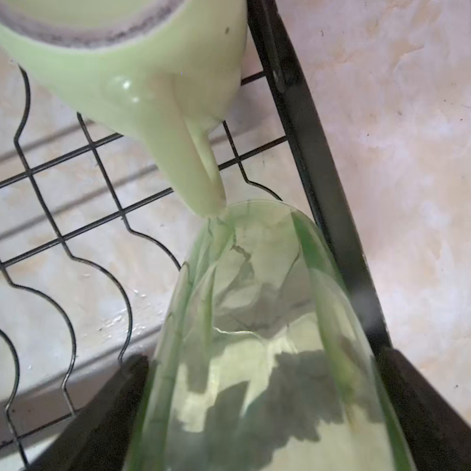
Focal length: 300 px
The forward distance from the fingertips along the approach axis to the pale-green mug at 114,57 is 0.7 in.
Depth aside, aligning with the pale-green mug at 114,57 needs a move of 1.4 in left and 3.3 in up.
